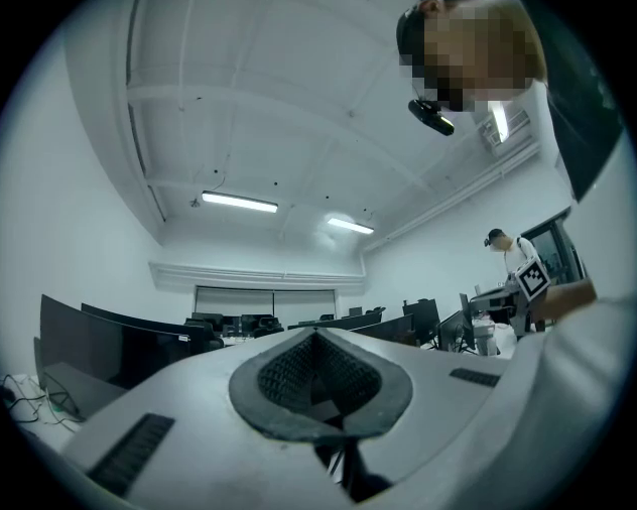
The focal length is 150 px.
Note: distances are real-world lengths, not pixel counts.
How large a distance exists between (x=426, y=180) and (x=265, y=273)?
4.00 metres

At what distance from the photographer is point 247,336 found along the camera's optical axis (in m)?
3.04

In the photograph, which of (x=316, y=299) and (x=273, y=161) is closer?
(x=273, y=161)

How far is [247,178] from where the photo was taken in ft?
7.85

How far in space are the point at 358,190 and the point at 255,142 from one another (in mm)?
2132

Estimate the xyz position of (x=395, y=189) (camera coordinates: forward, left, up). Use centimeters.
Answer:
(298.3, -169.6, 143.0)

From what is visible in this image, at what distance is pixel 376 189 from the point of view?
9.806 ft

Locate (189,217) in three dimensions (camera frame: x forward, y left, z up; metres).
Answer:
(2.886, 3.020, 0.888)

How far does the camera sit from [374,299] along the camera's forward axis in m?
4.26

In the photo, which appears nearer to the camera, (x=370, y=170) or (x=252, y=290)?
(x=370, y=170)

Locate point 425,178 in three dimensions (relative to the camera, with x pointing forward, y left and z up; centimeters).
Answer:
(261.4, -226.3, 160.3)

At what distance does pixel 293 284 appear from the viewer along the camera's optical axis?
3673mm

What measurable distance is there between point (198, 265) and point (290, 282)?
202.7 centimetres

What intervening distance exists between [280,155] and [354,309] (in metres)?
4.05

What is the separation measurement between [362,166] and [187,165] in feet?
9.94

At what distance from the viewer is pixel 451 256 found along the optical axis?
8.813 feet

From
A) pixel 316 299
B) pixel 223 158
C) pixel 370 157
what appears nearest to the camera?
pixel 223 158

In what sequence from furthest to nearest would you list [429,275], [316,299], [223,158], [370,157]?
[316,299] → [429,275] → [370,157] → [223,158]

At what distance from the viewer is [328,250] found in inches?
172.44

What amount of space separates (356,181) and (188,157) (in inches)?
118.17

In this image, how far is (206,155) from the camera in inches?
71.09

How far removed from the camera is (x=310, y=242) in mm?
4213
